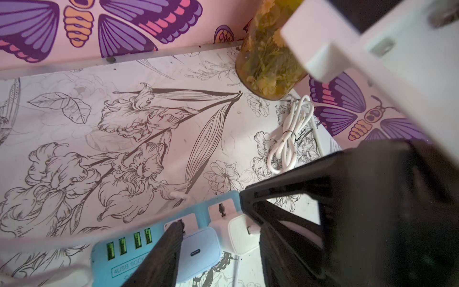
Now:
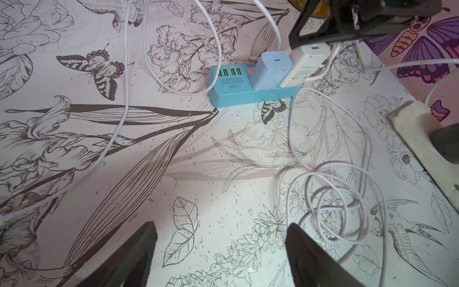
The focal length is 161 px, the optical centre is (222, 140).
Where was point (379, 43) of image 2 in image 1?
[336, 124]
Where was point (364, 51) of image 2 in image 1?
[322, 137]
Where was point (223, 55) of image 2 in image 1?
[143, 182]
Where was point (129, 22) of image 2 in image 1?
out of view
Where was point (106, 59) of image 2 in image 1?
out of view
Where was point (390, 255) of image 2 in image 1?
out of view
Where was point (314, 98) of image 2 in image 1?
hidden
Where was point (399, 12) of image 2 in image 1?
moved
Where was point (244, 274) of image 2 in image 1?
out of view
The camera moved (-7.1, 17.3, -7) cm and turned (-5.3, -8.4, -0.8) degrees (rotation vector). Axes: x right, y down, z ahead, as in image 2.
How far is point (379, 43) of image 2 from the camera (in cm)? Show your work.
In image 1: (336, 124)
Lens distortion: small, but non-square pixels can throw off triangulation
Depth by eye ≈ 42.7 cm
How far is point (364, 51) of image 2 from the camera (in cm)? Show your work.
In image 1: (322, 137)
Lens distortion: small, but non-square pixels can throw off triangulation
Depth by eye ≈ 40.0 cm
